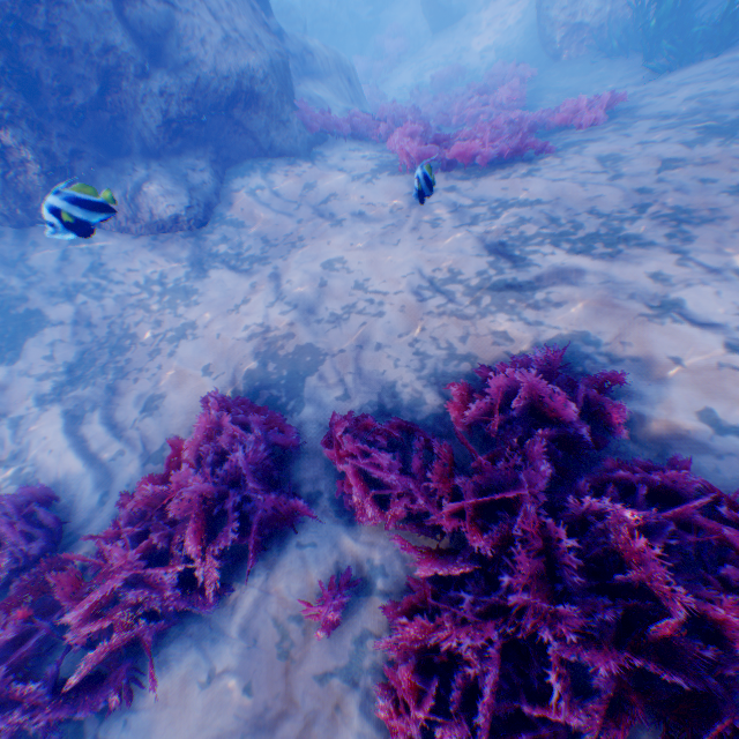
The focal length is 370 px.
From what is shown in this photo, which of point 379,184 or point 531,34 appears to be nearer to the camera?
point 379,184

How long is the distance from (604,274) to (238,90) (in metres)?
7.68

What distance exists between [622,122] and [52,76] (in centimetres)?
1005

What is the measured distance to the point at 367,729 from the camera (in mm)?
2320

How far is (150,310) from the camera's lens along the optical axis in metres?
6.30

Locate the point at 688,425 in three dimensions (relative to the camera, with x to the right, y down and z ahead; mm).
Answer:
(2494, 438, 2887)

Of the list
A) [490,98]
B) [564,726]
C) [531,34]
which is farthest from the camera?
[531,34]

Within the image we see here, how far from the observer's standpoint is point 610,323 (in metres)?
3.65

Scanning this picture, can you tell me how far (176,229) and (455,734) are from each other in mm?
8317

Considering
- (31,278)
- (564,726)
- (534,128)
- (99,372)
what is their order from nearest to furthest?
(564,726) → (99,372) → (31,278) → (534,128)

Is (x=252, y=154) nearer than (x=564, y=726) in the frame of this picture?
No

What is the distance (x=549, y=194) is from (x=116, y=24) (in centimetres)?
766

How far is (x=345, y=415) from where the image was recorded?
3.71 metres

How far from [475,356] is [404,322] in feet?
3.28

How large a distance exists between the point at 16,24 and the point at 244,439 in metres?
7.50

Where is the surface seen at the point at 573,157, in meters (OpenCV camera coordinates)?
(3.32, -3.45, 6.02)

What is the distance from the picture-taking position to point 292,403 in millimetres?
4160

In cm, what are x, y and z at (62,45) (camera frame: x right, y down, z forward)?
(-497, -525, 598)

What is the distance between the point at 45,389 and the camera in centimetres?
561

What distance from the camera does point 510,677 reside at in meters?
2.09

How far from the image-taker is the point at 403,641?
7.32 ft

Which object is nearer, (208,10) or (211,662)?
(211,662)

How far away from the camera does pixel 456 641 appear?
6.75 ft
